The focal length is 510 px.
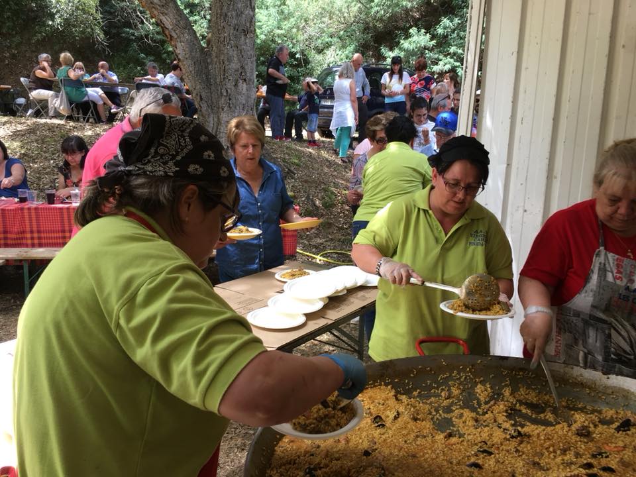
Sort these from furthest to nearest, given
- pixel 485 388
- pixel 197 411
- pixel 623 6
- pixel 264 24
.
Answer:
pixel 264 24, pixel 623 6, pixel 485 388, pixel 197 411

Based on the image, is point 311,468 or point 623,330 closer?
point 311,468

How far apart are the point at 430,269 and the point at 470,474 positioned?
0.94 metres

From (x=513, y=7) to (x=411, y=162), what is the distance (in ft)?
4.81

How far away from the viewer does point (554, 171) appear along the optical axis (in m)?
3.16

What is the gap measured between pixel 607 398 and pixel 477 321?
582 mm

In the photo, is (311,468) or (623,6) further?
(623,6)

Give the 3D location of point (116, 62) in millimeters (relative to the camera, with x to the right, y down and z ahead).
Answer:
(-8905, -7790, 22516)

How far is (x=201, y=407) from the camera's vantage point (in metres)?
0.88

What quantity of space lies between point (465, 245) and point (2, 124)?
11.0 meters

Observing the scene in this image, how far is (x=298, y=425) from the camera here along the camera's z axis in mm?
1488

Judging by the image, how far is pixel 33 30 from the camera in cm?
2047

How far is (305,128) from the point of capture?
15359 mm

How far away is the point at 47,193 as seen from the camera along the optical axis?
5648 millimetres

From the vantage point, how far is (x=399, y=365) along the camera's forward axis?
2.02 metres

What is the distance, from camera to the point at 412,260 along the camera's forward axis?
7.63ft

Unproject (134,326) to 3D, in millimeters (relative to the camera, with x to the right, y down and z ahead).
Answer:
(-323, 156, 896)

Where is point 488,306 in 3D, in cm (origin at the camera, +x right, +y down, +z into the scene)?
(70, 28, 209)

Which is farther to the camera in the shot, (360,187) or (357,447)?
(360,187)

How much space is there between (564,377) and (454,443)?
619 mm

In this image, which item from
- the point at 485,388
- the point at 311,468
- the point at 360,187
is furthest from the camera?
the point at 360,187

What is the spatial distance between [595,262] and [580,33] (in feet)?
5.01

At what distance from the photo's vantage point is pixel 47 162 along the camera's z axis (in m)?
9.22
